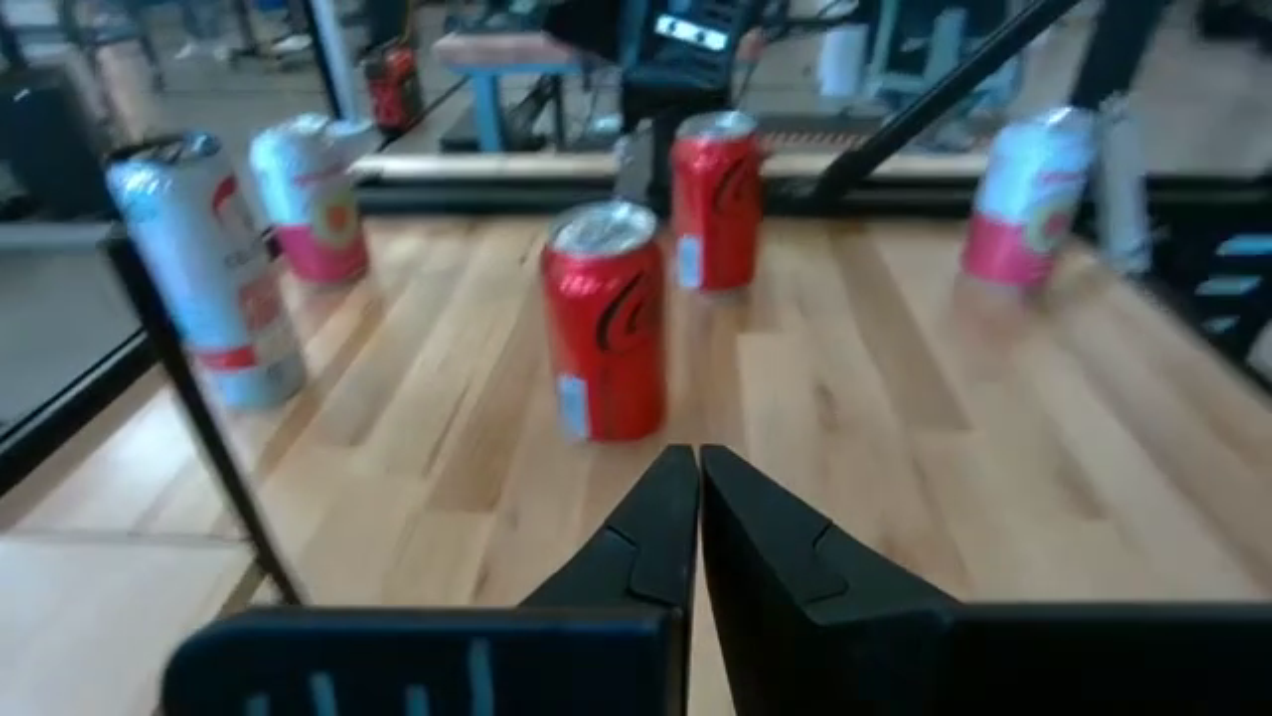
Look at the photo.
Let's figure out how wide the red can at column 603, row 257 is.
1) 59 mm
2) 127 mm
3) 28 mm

1

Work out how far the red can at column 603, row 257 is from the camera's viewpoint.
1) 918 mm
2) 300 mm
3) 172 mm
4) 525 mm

2

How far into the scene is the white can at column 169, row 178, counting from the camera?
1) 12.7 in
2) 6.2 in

1

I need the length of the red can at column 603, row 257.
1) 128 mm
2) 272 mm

1

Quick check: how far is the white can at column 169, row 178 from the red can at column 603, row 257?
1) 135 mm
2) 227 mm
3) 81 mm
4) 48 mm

2

